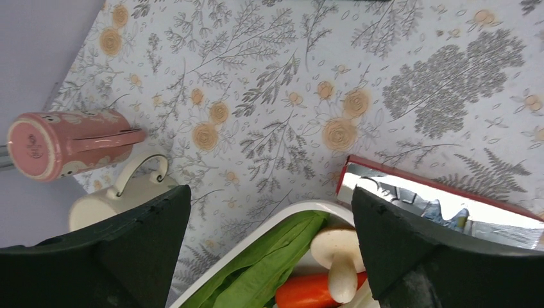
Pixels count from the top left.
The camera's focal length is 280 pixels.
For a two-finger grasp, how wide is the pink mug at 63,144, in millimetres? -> 81
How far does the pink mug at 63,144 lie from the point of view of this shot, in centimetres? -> 32.4
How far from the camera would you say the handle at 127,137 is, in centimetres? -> 36.5
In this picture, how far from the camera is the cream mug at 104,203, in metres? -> 0.318
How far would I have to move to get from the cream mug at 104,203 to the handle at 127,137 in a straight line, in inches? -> 3.7
